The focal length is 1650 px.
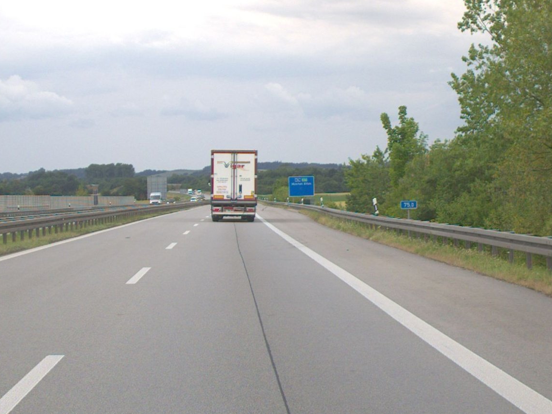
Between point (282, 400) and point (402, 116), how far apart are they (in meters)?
63.9

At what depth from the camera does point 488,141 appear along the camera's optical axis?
4983 centimetres

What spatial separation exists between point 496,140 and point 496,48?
305cm

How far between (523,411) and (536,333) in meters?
6.34

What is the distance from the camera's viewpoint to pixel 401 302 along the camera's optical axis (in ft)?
73.1

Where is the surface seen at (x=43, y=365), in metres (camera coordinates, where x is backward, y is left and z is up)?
(-14.16, 2.00, -1.36)

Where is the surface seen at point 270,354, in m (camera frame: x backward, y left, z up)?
(-15.27, 0.05, -1.36)

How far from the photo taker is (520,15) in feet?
155

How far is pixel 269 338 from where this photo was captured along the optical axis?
1694 centimetres

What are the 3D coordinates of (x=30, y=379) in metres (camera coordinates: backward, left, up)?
(-13.22, 1.98, -1.38)

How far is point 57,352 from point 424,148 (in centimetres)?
6034

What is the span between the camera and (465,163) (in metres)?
60.4

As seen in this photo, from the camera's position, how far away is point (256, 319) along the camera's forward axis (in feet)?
63.1

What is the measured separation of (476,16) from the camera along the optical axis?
49845 mm

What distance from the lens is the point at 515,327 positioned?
60.3 feet

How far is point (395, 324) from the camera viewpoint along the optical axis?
61.8ft
